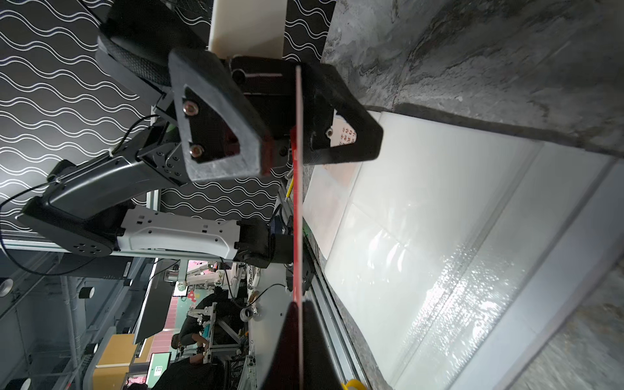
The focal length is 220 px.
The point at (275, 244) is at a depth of 0.49 m.
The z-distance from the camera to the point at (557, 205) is 0.13 m.
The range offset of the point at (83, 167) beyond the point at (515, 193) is 0.12 m.
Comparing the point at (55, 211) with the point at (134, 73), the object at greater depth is the point at (55, 211).
